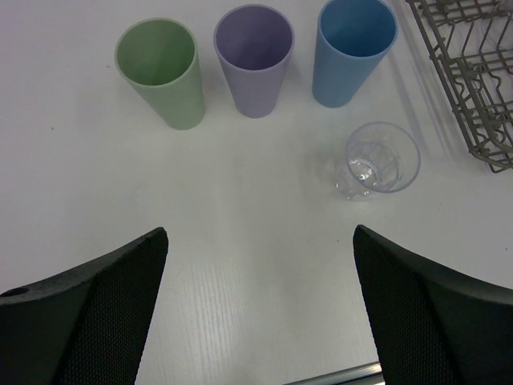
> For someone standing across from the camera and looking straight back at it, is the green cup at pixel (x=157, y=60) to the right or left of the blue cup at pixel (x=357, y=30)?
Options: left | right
right
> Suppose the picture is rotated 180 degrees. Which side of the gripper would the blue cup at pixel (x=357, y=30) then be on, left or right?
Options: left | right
left
